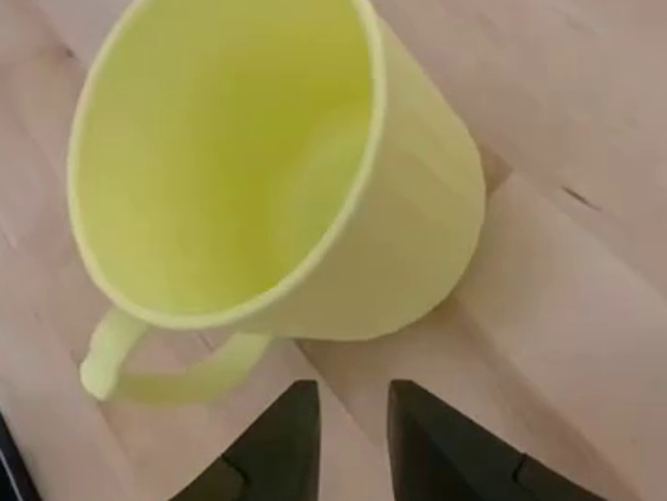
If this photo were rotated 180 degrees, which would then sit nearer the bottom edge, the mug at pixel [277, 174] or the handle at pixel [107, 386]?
the mug
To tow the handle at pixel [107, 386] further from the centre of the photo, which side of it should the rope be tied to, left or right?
left
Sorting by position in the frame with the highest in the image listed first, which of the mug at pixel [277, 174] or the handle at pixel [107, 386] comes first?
the mug
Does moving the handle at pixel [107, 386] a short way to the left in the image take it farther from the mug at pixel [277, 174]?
yes
